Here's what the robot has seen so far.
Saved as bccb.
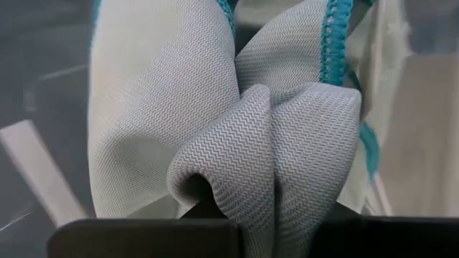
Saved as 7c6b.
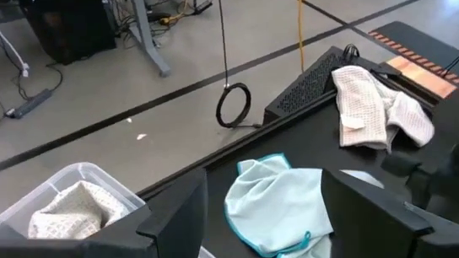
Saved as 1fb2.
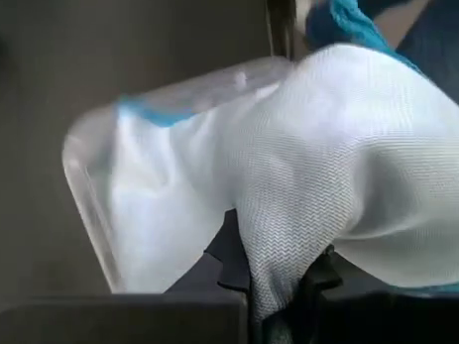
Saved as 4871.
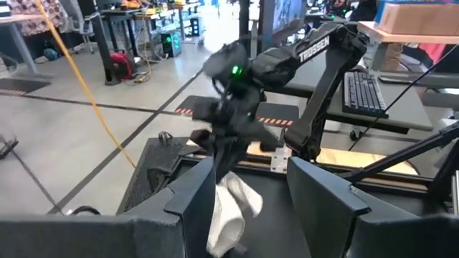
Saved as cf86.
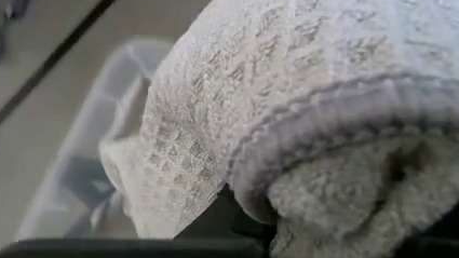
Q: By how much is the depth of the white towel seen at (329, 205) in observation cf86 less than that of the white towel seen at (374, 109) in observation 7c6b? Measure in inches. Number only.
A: 21.6
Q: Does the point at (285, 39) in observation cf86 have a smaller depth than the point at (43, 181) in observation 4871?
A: yes
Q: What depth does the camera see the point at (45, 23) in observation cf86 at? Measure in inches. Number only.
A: 68.3
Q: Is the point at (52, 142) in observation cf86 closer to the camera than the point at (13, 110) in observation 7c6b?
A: yes
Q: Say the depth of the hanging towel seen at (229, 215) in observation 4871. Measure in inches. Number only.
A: 16.0
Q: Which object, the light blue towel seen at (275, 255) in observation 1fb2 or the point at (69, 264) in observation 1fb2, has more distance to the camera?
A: point at (69, 264) in observation 1fb2
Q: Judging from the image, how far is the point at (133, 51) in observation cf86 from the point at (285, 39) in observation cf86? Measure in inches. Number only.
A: 8.5
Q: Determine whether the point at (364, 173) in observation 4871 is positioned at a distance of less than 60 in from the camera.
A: yes
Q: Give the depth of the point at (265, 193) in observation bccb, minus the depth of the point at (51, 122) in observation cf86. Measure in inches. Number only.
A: -59.5
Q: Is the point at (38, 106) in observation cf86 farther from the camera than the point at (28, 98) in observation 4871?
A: no
